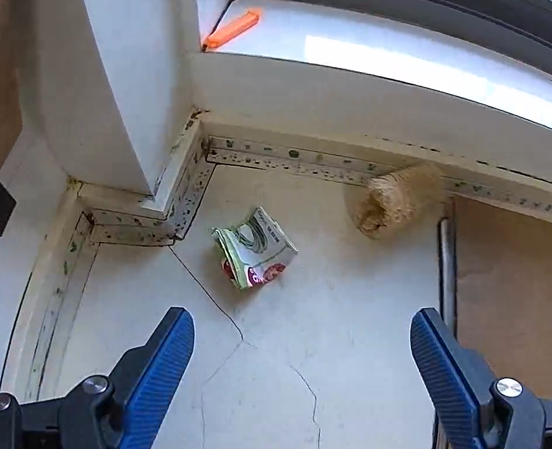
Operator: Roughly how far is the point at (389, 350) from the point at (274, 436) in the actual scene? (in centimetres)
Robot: I get 12.6 centimetres.
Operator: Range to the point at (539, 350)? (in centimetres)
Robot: Somewhere near 28.7 centimetres.
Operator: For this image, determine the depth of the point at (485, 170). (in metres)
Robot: The camera is 0.312 metres from the point at (485, 170).
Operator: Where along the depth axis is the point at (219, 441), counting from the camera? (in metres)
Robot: About 0.258 metres from the camera.
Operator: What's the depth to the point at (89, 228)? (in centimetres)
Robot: Close to 29.9 centimetres.
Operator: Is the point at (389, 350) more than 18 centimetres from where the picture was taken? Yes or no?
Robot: yes
